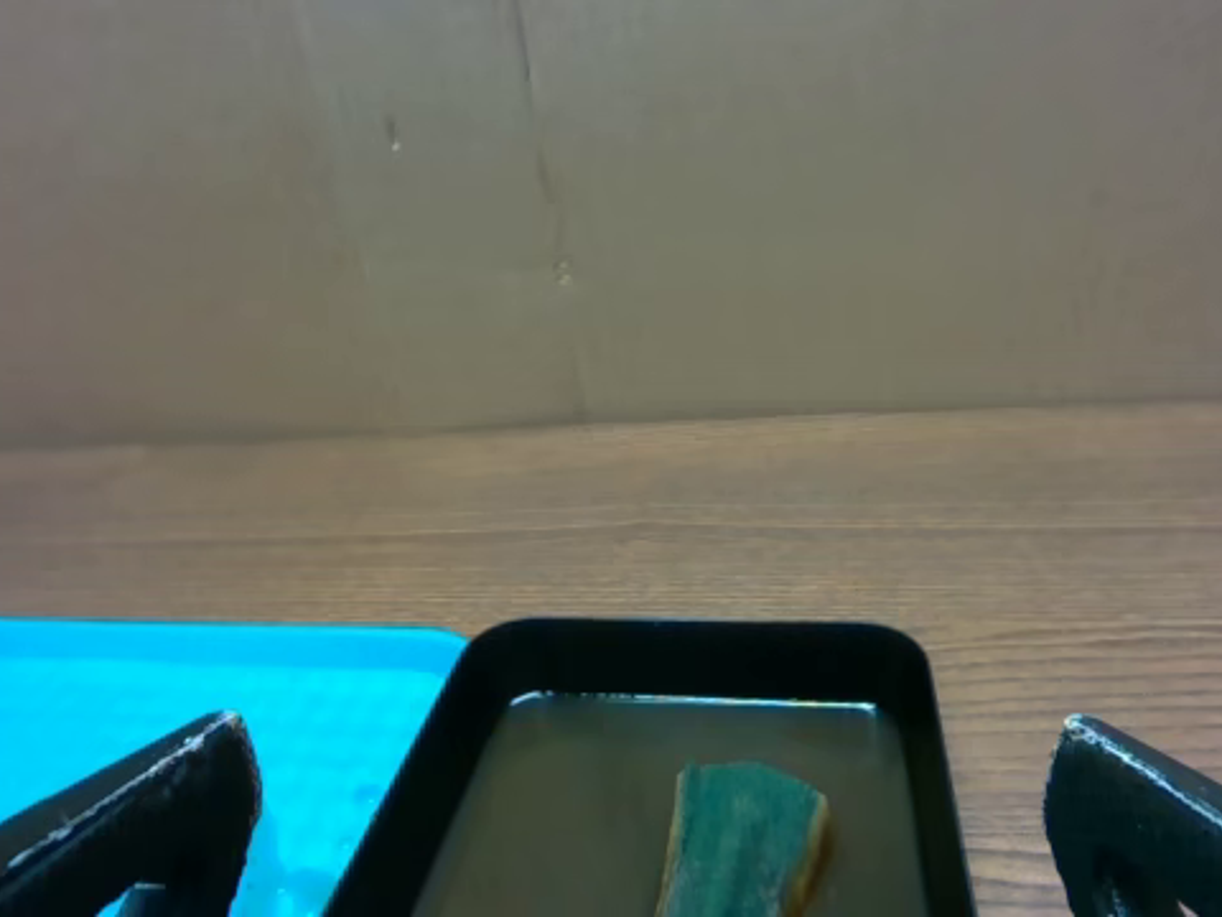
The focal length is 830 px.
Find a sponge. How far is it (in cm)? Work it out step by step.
Pixel: (752, 816)
Opposite edges: (672, 834), (820, 857)
Span in pixels = sqrt((820 - 672)^2 + (857 - 834)^2) = 150 px
Physical span ≈ 4.9 cm
Distance from the camera = focal length * physical span / span in pixels = 830 * 4.9 / 150 = 27.1 cm
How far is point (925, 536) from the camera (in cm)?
46.4
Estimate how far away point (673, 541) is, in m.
0.490
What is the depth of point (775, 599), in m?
0.427
